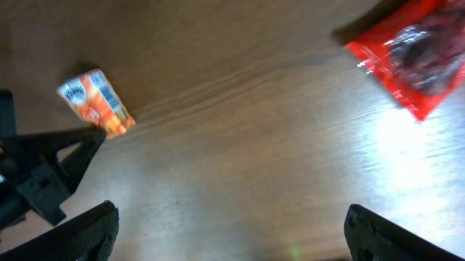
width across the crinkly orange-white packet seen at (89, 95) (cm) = 5.0
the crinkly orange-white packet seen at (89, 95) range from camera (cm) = 26.3
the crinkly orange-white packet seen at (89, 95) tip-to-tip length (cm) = 7.5
